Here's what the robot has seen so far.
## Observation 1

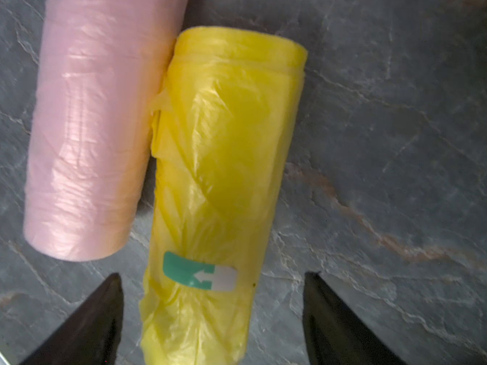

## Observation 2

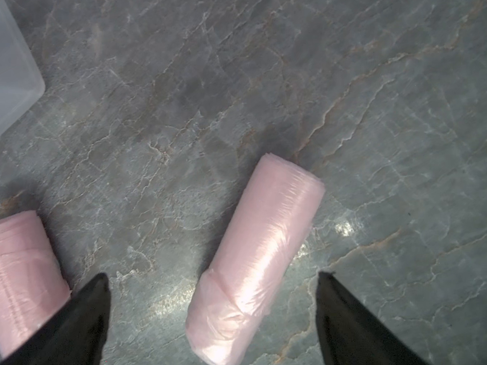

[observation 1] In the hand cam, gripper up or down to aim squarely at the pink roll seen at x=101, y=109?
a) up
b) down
a)

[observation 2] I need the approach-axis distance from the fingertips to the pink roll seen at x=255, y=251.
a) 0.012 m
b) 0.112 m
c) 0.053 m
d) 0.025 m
c)

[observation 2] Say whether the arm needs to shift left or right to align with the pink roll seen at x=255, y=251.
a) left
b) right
b)

